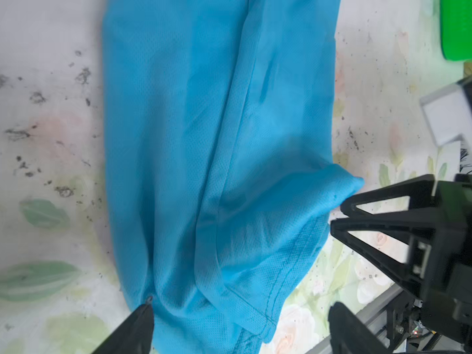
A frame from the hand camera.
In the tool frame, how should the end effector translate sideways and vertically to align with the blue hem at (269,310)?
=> Right: 2.3 cm / down: 7.0 cm.
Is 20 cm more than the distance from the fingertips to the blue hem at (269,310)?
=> Yes.
